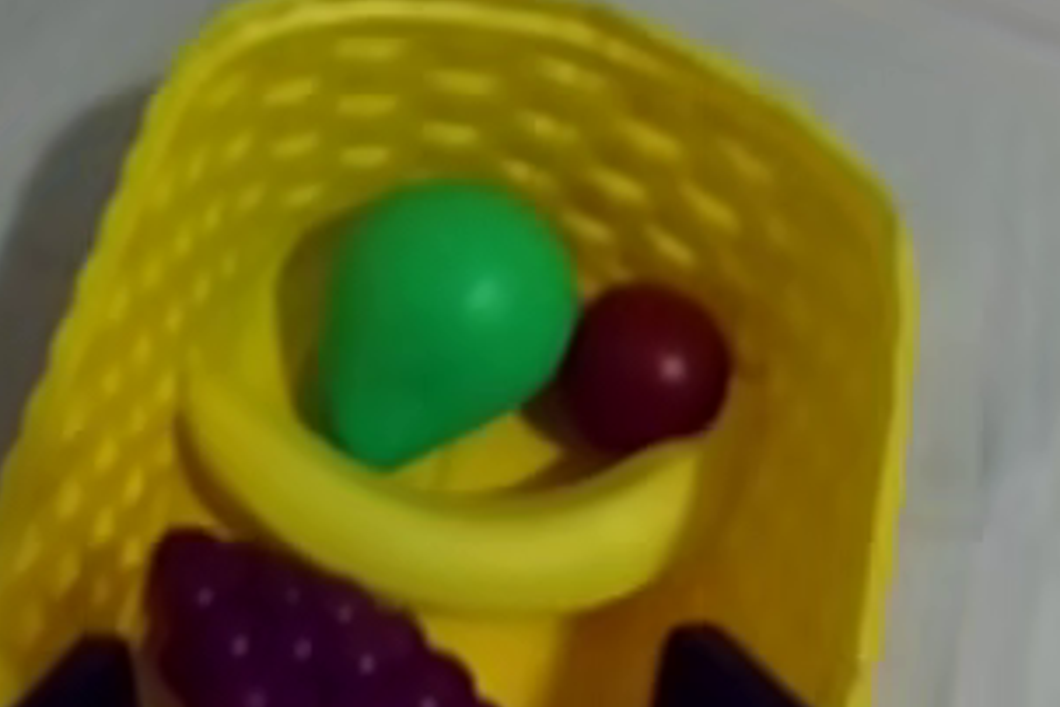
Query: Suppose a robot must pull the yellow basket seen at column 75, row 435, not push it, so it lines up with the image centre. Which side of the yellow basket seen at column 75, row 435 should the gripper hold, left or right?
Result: Right
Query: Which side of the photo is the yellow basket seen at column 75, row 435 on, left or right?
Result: Left
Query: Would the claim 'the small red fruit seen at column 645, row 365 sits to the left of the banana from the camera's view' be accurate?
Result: No
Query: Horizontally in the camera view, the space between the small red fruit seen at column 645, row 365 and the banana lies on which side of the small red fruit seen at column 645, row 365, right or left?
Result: Left
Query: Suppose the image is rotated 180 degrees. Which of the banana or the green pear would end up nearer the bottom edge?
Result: The green pear
